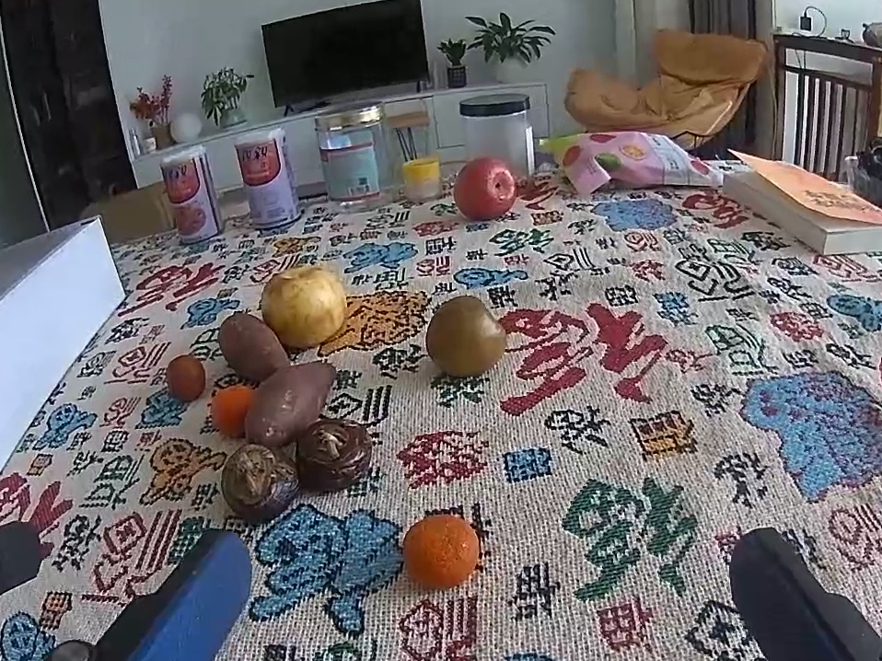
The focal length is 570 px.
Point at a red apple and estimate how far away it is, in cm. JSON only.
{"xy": [486, 186], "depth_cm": 56.8}
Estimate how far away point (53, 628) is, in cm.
20.7
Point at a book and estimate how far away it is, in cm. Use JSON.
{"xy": [818, 211], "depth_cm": 47.0}
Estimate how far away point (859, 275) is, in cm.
43.1
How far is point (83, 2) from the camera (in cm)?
212.3
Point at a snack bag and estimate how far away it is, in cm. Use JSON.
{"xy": [629, 157], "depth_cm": 63.1}
